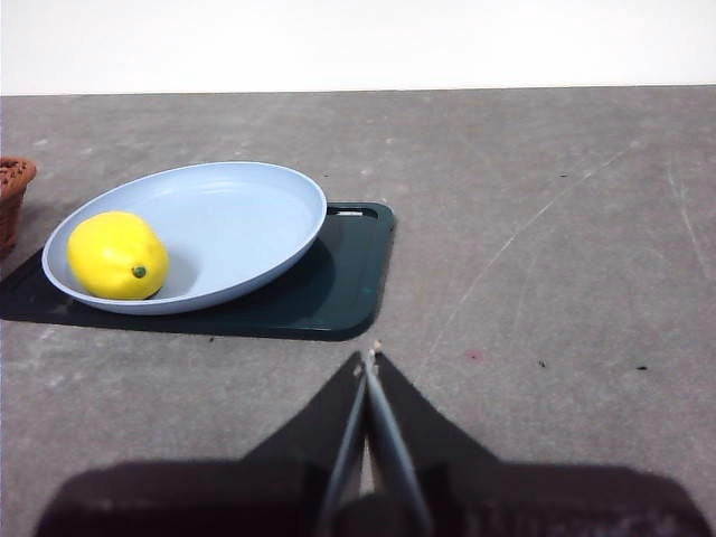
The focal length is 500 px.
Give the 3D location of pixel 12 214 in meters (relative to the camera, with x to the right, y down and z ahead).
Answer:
(-0.269, -0.040, 0.384)

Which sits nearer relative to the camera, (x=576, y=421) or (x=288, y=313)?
(x=576, y=421)

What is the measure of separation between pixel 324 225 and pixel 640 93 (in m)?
0.49

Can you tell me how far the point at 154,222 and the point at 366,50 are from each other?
42.1 centimetres

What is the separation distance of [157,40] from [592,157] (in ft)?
1.98

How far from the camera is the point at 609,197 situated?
428mm

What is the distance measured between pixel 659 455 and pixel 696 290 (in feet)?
0.46

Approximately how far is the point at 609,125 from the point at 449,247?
310 millimetres

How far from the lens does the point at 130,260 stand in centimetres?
30.1

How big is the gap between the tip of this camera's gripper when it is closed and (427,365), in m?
0.16

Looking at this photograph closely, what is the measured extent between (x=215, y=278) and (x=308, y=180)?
112mm

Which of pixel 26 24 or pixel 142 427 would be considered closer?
pixel 142 427

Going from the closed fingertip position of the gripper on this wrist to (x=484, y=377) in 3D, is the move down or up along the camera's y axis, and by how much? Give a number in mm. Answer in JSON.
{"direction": "down", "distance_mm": 34}

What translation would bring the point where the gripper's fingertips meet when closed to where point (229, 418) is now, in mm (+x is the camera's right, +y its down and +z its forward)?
(-70, 52, 127)

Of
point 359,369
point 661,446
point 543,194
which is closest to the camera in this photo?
point 359,369

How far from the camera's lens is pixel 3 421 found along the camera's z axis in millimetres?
265

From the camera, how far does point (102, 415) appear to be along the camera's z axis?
10.47 inches

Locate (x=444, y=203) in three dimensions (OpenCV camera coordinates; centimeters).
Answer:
(6.8, -5.6, 43.9)

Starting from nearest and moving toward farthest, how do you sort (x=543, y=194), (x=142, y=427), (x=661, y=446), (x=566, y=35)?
1. (x=661, y=446)
2. (x=142, y=427)
3. (x=543, y=194)
4. (x=566, y=35)

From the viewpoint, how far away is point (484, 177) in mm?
475

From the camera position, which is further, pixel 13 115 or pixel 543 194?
pixel 13 115

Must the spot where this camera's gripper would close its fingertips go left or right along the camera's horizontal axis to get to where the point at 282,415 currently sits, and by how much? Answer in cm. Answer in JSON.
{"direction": "left", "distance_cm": 4.3}

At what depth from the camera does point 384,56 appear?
0.70m

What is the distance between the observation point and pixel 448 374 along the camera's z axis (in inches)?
10.94

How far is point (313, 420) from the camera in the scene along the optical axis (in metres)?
0.09

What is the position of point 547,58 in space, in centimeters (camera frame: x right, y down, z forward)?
(24.0, -27.7, 67.5)

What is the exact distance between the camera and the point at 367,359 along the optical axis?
12.2 cm
